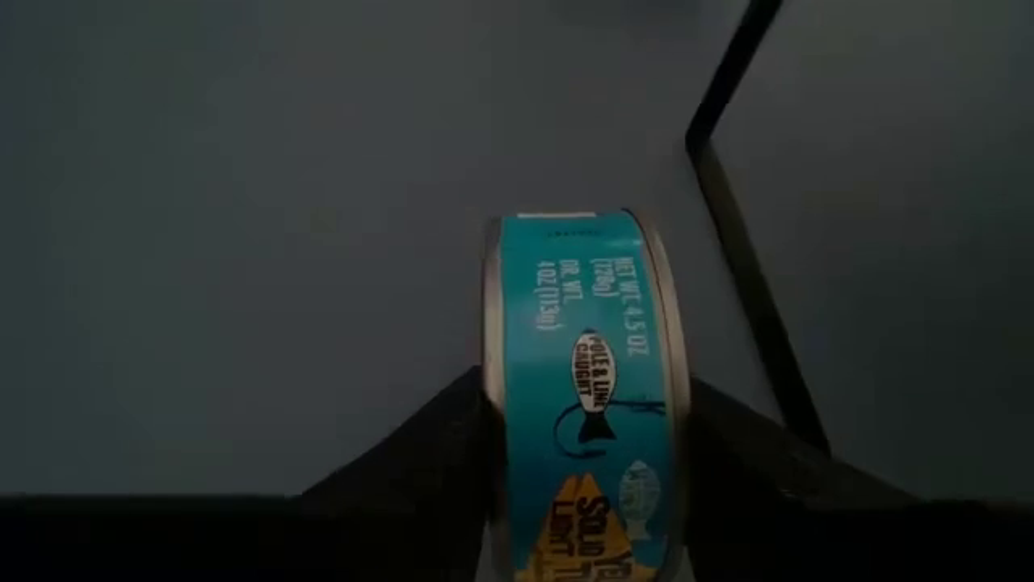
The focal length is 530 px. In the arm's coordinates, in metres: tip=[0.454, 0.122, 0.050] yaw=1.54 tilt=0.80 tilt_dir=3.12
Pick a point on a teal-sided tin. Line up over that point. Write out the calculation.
Teal-sided tin: pixel (587, 372)
Spot straight below the gripper: (572, 382)
Gap right in the picture ≈ 0.000 m
Gap up in the picture ≈ -0.005 m
Picture right, in the arm's axes = (cos(yaw), sin(yaw)) = (cos(1.54), sin(1.54)) = (0.031, 1.000)
Picture up, in the arm's axes = (-sin(yaw), cos(yaw)) = (-1.000, 0.031)
Move = gap right * picture right + gap up * picture up = 0.000 * (0.031, 1.000) + (-0.005) * (-1.000, 0.031) = (0.005, 0.000) m
Target = tip + move = (0.454, 0.122) + (0.005, 0.000) = (0.459, 0.122) m
Length of the move = sqrt(0.005^2 + 0.000^2) = 0.005 m
Lined up before the move (within 0.02 m)? 0.005 < 0.02, so yes
